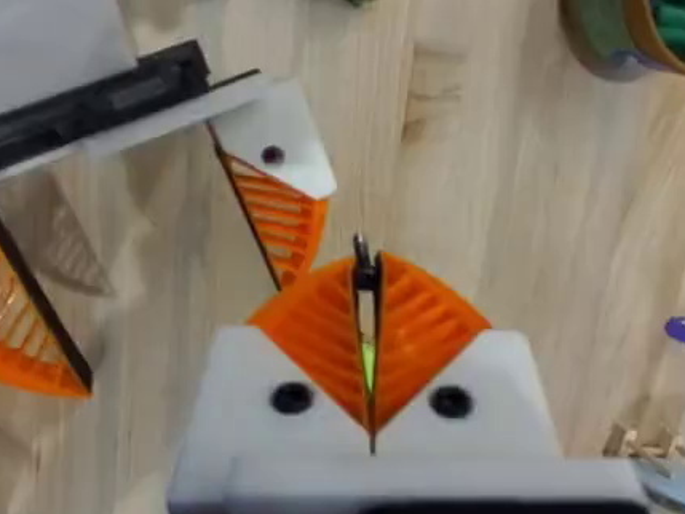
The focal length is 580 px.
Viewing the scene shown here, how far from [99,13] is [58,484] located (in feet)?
1.27

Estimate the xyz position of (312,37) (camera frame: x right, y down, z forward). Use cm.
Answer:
(-2.1, -15.5, 41.1)

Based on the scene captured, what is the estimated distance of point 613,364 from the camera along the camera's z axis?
1.885 feet

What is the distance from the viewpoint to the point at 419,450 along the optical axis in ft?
0.38

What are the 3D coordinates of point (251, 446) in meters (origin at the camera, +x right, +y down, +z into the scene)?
(-0.019, 0.041, 0.126)

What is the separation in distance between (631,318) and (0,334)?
533mm

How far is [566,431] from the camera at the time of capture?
577 mm

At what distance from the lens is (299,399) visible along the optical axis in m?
0.14

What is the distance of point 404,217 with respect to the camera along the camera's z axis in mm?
468

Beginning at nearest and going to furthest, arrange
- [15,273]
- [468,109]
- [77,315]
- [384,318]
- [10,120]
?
[384,318] → [10,120] → [15,273] → [77,315] → [468,109]

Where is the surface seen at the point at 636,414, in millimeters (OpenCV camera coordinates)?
(305, 164, 601)

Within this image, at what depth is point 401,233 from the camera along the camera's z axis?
470mm

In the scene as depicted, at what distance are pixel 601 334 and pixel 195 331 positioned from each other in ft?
1.24

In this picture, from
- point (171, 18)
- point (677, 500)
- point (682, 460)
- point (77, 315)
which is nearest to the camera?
point (171, 18)

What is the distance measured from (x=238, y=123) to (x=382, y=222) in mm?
238

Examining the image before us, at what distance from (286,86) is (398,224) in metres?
0.24

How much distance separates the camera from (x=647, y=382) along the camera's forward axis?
59.4 centimetres

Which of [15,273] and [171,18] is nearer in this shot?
[15,273]

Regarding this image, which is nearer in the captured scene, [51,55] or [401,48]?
[51,55]

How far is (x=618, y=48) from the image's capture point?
1.388 ft

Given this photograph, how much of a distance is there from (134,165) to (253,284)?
12.0cm

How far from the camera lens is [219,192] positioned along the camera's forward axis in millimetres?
420

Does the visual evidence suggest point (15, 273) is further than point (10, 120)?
Yes
